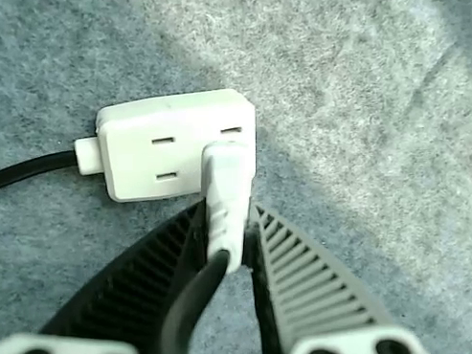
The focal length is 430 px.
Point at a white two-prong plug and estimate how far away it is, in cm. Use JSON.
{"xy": [225, 185], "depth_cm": 12.2}
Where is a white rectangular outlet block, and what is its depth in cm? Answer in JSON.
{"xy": [154, 156], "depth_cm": 13.8}
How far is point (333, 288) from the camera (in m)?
0.09
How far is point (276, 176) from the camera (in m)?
0.17
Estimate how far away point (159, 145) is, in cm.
13.8
